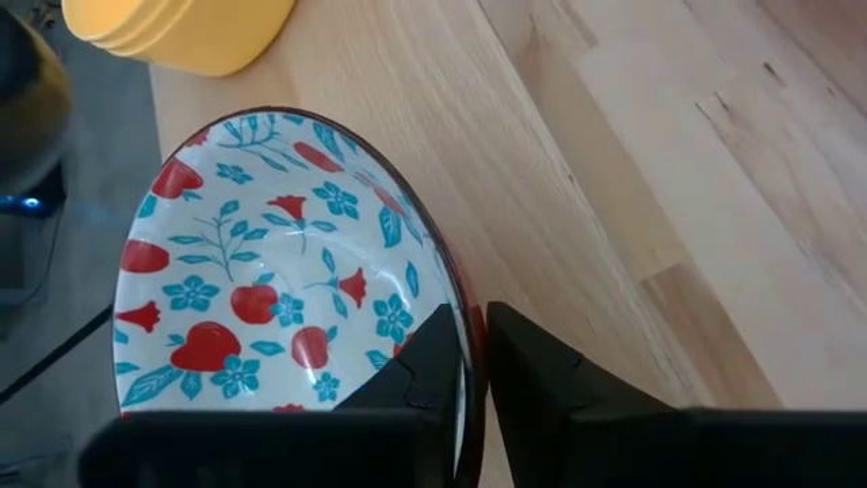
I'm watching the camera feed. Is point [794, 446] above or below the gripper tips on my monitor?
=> below
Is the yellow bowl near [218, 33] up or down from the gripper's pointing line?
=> up
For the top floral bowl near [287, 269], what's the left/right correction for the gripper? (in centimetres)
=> 6.2 centimetres to the left
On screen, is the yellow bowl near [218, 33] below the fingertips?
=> no
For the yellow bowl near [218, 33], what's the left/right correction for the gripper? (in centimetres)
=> 10.9 centimetres to the left
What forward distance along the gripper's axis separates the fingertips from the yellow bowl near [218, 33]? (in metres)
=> 0.120 metres
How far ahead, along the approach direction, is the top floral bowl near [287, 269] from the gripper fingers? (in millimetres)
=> 44 millimetres
